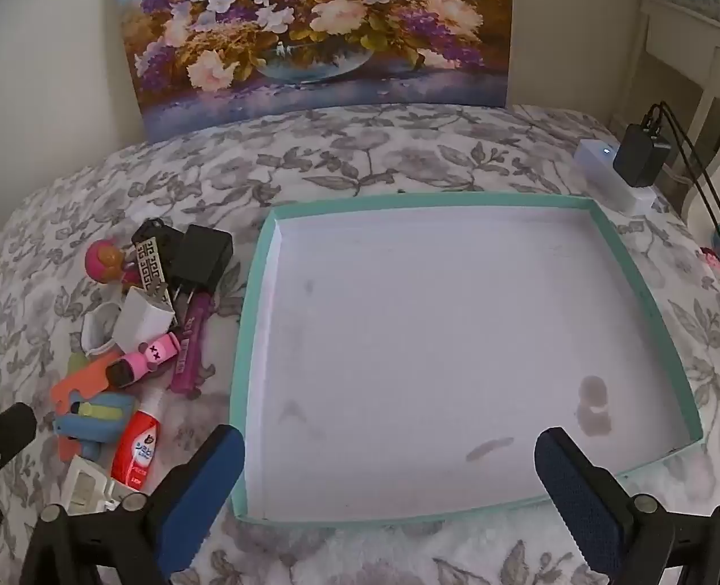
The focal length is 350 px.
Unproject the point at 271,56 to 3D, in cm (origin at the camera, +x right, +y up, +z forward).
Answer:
(-13.3, 34.1, 41.0)

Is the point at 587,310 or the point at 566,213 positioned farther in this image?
the point at 566,213

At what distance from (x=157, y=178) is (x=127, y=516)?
46.7 centimetres

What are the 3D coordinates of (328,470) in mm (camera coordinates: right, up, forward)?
(-19, -99, 178)

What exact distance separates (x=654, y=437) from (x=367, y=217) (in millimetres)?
277

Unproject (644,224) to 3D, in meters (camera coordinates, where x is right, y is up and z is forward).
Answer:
(0.306, 0.084, 0.285)

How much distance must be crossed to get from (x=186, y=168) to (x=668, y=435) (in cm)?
57.1

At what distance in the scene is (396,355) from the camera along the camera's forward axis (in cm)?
21.8

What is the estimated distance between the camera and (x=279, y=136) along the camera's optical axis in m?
0.419

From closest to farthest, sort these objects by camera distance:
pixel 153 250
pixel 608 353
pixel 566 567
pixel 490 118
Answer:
pixel 566 567
pixel 608 353
pixel 153 250
pixel 490 118

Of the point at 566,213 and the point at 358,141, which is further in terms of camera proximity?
the point at 358,141

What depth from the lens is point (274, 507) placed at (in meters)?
0.167

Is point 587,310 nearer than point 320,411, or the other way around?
point 320,411

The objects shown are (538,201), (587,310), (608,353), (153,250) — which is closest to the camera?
(608,353)

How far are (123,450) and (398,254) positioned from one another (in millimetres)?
242

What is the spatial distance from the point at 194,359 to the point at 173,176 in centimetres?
29.6

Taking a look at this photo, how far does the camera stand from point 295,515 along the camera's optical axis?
164 mm

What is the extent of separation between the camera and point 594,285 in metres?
0.237

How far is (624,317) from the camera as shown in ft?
0.711

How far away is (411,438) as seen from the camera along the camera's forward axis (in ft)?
0.608

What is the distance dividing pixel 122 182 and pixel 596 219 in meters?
0.606

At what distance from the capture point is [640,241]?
270mm

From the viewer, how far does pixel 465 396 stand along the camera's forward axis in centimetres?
19.7
